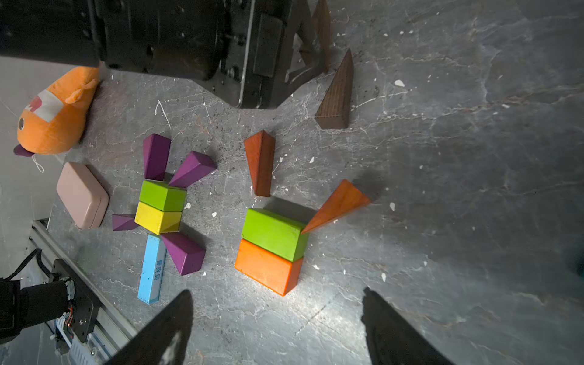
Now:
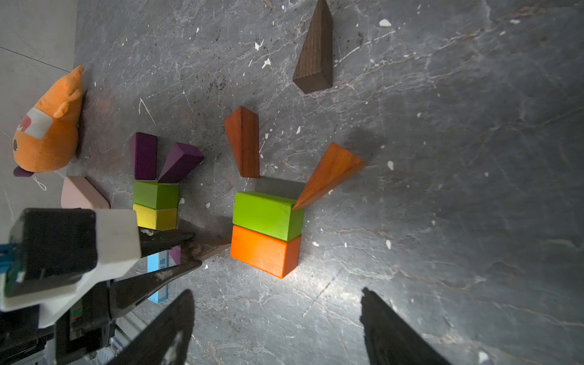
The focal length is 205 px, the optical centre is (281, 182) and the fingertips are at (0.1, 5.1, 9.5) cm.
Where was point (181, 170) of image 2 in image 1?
[193, 177]
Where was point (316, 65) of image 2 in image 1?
[338, 110]
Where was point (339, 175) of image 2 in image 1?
[348, 209]
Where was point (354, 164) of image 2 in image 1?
[363, 202]
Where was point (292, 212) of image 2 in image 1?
[300, 236]
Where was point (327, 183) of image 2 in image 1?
[336, 215]
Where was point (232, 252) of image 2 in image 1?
[236, 263]
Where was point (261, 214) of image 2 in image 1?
[270, 232]
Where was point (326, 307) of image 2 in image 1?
[320, 329]
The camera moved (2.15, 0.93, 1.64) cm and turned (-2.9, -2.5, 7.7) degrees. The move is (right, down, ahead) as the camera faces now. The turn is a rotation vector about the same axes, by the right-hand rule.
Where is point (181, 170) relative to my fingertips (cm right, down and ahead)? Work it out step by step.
Same point in image 1: (193, 177)
Lens distortion: small
Without the rotation = (193, 177) rotated by (2.9, 2.5, -7.7) degrees = (203, 178)
Shift in x = 203 - 181 = 22 px
Pixels from centre = 203 - 281 = -78 px
Depth = (focal length * move right - pixels from centre * move ahead) / shift = (205 * 2.15 - (-78) * 1.64) / 22 = (440.75 - (-127.92)) / 22 = 568.67 / 22 = 25.8 cm
Right of the camera = (x - centre x) * depth / focal length = (181 - 281) * 25.8 / 205 = -12.6 cm
Down from the camera = (y - centre y) * depth / focal length = (170 - 182) * 25.8 / 205 = -1.5 cm
From the fingertips = (right, down, depth) - fingertips = (-12.6, -1.5, 25.8) - (0.1, 5.1, 9.5) = (-12.7, -6.6, 16.3) cm
Is that point where the fingertips would close? no
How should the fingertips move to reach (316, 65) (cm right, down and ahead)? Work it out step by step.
Same point in image 1: (338, 110)
Lens distortion: small, but non-square pixels can throw off triangulation
Estimated depth ~ 16.1 cm
Right of the camera ~ 2.8 cm
Down from the camera ~ -8.6 cm
From the fingertips = (right, down, depth) - fingertips = (2.8, -8.6, 16.1) - (0.1, 5.1, 9.5) = (2.7, -13.7, 6.6) cm
Is that point where the fingertips would close? no
